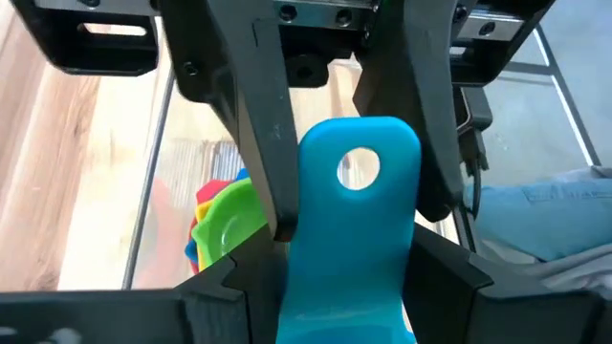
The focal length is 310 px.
Please report the distance between the lens and point <205, 279>.
A) 11.6 cm B) 6.2 cm C) 3.3 cm
B) 6.2 cm
What's the straight distance from point <423, 300> over to point <550, 127>?
A) 287.3 cm B) 58.5 cm C) 99.4 cm D) 169.0 cm
D) 169.0 cm
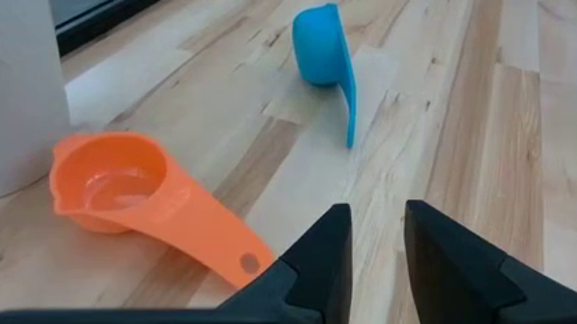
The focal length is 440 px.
Please report the distance between the lens and point <213, 248>.
A) 16.3 cm B) 23.9 cm
B) 23.9 cm
What's the straight distance from point <213, 248> over to point <88, 59>?
A) 13.3 cm B) 24.9 cm
B) 24.9 cm
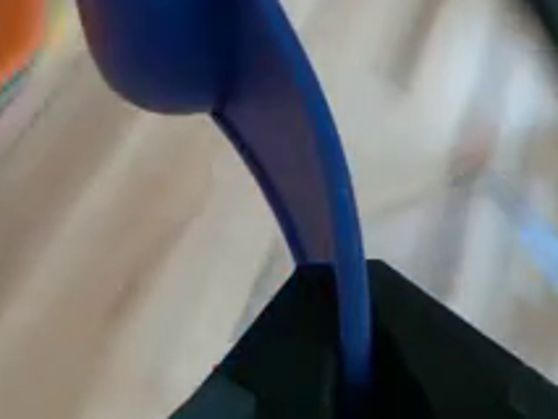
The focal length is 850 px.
Please report the distance between the lens and point <95, 200>.
A) 31.5 cm B) 57.2 cm
A) 31.5 cm
What's the straight distance from point <433, 229> over to point <95, 200>?
A) 51.5 cm B) 24.3 cm C) 231.9 cm D) 109.3 cm
B) 24.3 cm
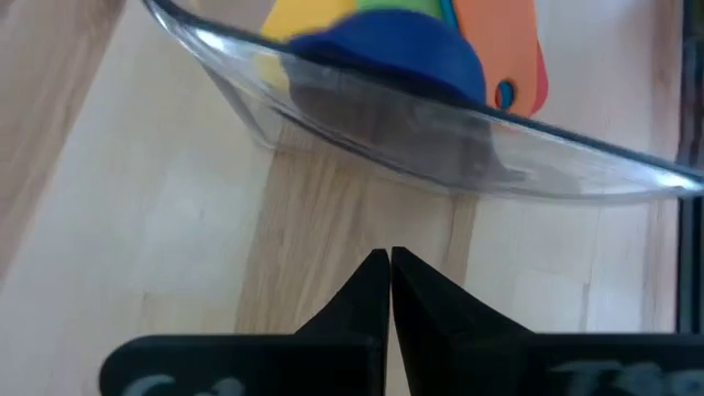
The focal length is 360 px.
Please report the distance between the lens and point <495, 282>.
A) 61.8 cm B) 17.9 cm C) 33.3 cm D) 114.7 cm
B) 17.9 cm
What's the straight distance from point <352, 238> over to point <414, 373>?
A) 9.5 cm B) 30.2 cm C) 53.8 cm D) 17.0 cm
A) 9.5 cm
